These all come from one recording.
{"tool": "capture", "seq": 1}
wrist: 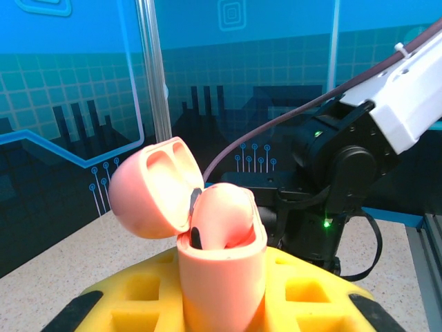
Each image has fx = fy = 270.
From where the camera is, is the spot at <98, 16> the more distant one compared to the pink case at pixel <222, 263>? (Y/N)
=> Y
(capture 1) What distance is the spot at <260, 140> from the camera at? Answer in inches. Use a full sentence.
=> The range from the camera to the spot at <260, 140> is 29.5 in.
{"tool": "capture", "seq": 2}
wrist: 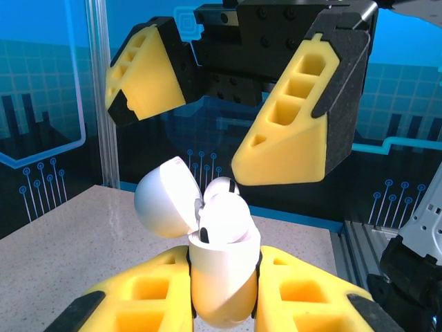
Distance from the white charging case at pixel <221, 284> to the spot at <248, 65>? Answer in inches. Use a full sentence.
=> Taking depth into account, the spot at <248, 65> and the white charging case at pixel <221, 284> are 5.6 in apart.
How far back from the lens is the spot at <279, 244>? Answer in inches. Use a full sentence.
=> In camera coordinates, the spot at <279, 244> has a depth of 24.2 in.
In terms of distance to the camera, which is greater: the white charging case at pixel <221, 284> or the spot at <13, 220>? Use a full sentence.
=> Between the white charging case at pixel <221, 284> and the spot at <13, 220>, the object deeper in the scene is the spot at <13, 220>.
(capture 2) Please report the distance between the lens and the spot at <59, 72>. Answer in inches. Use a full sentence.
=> The camera sees the spot at <59, 72> at a depth of 26.0 in.
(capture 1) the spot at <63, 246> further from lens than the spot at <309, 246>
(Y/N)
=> Y
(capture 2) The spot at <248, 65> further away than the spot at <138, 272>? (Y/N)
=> Y
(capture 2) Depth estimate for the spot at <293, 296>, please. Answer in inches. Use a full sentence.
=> From where the picture was taken, the spot at <293, 296> is about 2.8 in away.
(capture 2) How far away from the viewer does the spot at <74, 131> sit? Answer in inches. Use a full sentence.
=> Relative to the camera, the spot at <74, 131> sits at a depth of 28.9 in.
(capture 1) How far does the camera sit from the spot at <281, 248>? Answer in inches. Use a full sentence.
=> In camera coordinates, the spot at <281, 248> has a depth of 10.7 in.
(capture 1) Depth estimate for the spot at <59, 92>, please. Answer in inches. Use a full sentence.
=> Relative to the camera, the spot at <59, 92> sits at a depth of 23.1 in.
